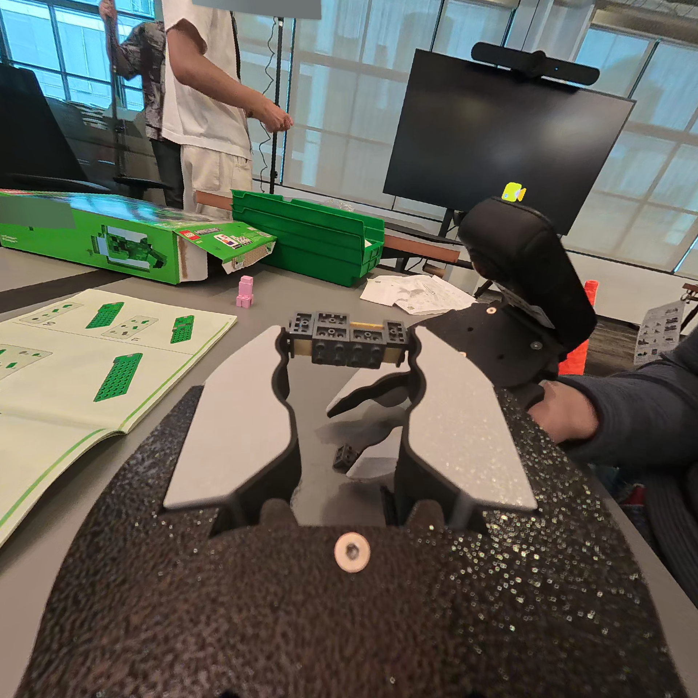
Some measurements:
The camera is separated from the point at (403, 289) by 0.6 meters.
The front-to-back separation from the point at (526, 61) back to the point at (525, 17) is 0.9 meters.
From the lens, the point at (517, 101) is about 2.2 meters away.
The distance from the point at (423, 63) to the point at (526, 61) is 0.7 meters.
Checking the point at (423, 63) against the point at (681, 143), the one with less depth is the point at (423, 63).
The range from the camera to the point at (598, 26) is 2.9 meters.
